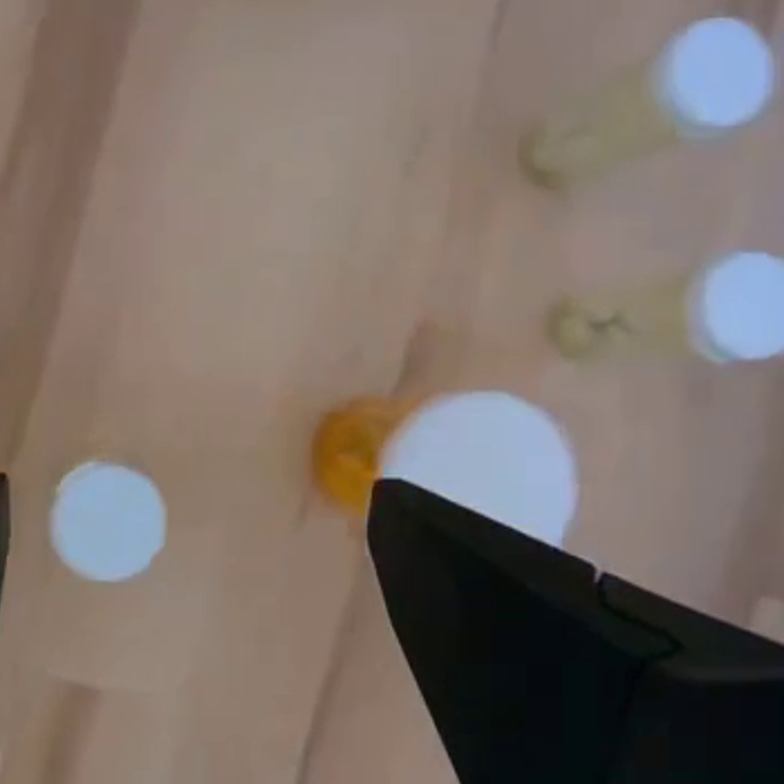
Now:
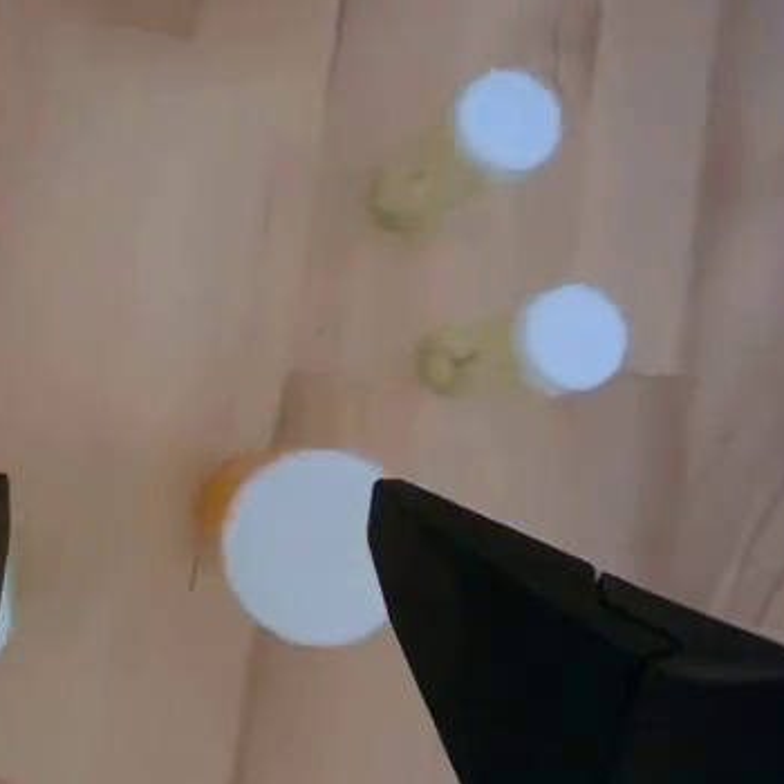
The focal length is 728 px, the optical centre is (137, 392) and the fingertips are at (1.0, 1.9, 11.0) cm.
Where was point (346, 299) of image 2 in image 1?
[486, 253]
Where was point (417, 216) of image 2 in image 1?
[573, 174]
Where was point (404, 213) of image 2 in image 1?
[561, 172]
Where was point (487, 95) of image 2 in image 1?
[697, 42]
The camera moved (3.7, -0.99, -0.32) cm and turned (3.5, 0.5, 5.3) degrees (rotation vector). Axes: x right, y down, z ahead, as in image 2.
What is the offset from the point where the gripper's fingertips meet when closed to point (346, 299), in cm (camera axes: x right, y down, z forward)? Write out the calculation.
Same point in image 1: (486, 253)
Lens distortion: small
With the camera's turn undone = (486, 253) rotated by (-3.5, -0.5, -5.3) degrees = (462, 268)
Parallax in x = 462 − 346 = 116 px
Pixels from centre = 462 − 137 = 325 px
Depth = (focal length × move right − pixels from centre × move ahead) / parallax = (728 × 3.7 − 325 × (-0.32)) / 116 = (2693.6 − (-104)) / 116 = 2797.6 / 116 = 24.1 cm
Right of the camera = (x − centre x) × depth / focal length = (346 − 137) × 24.1 / 728 = 6.9 cm
Down from the camera = (y − centre y) × depth / focal length = (299 − 392) × 24.1 / 728 = -3.1 cm
From the fingertips = (right, down, depth) − fingertips = (6.9, -3.1, 24.1) − (1.0, 1.9, 11.0) = (5.9, -5.0, 13.1) cm
Between the fingers? no
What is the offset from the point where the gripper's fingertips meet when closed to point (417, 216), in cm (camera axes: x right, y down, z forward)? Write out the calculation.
Same point in image 1: (573, 174)
Lens distortion: small
With the camera's turn undone = (573, 174) rotated by (-3.5, -0.5, -5.3) degrees = (537, 185)
Parallax in x = 537 − 417 = 120 px
Pixels from centre = 537 − 137 = 400 px
Depth = (focal length × move right − pixels from centre × move ahead) / parallax = (728 × 3.7 − 400 × (-0.32)) / 120 = (2693.6 − (-128)) / 120 = 2821.6 / 120 = 23.5 cm
Right of the camera = (x − centre x) × depth / focal length = (417 − 137) × 23.5 / 728 = 9.0 cm
Down from the camera = (y − centre y) × depth / focal length = (216 − 392) × 23.5 / 728 = -5.7 cm
From the fingertips = (right, down, depth) − fingertips = (9.0, -5.7, 23.5) − (1.0, 1.9, 11.0) = (8.0, -7.6, 12.5) cm
Between the fingers? no
